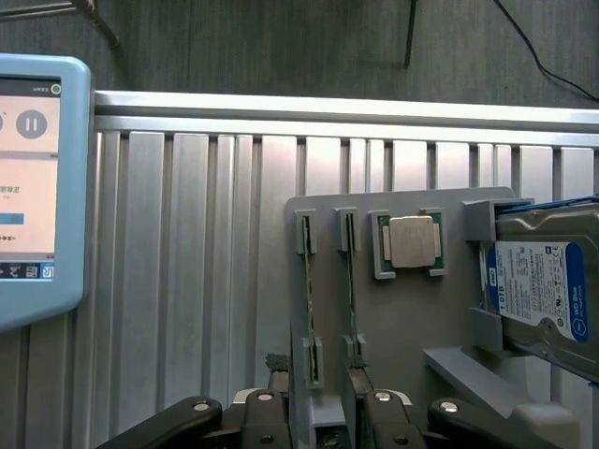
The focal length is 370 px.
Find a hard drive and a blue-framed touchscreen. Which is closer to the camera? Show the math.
Hard drive: pixel (541, 270), depth ≈ 24.3 cm
Blue-framed touchscreen: pixel (44, 89), depth ≈ 30.0 cm
Compare the depths: 24.3 < 30.0
Closer to the camera: hard drive
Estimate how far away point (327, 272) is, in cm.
32.2
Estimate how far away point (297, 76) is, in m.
1.197
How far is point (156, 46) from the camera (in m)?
1.182
